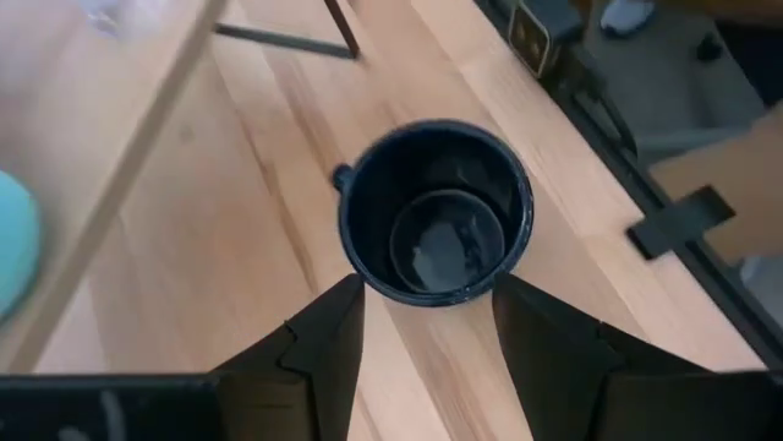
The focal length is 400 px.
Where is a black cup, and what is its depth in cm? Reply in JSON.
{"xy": [436, 202], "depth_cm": 29.0}
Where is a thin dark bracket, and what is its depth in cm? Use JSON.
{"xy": [259, 36], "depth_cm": 38.9}
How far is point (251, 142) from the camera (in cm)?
35.6
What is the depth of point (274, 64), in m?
0.375
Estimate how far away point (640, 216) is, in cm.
26.3
